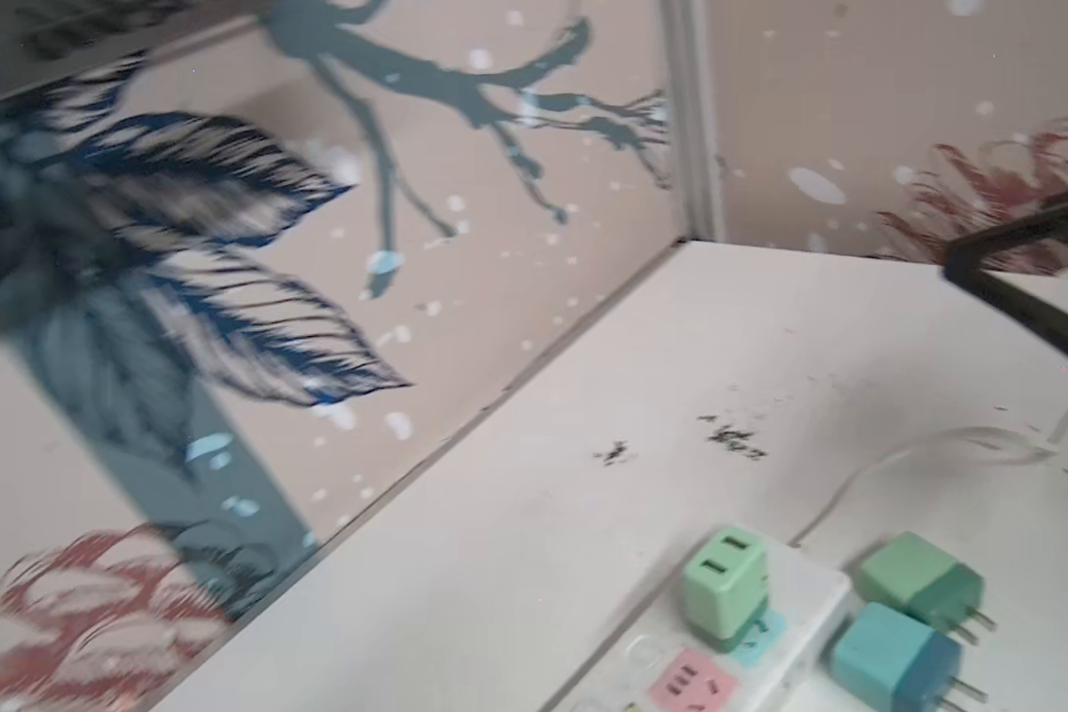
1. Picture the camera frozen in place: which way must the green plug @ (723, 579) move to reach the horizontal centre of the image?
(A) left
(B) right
A
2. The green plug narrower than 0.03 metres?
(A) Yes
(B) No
B
